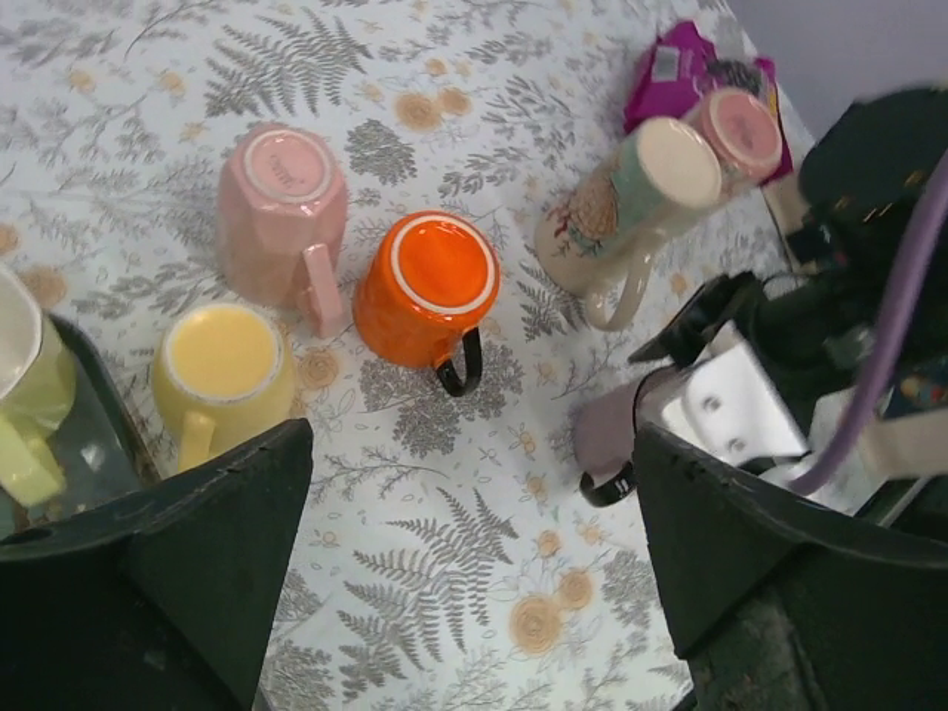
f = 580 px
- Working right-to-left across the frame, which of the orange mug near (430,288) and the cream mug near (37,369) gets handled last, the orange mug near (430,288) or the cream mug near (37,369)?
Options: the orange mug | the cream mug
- the cream mug
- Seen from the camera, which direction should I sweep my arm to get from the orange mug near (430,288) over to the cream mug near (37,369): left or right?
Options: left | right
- left
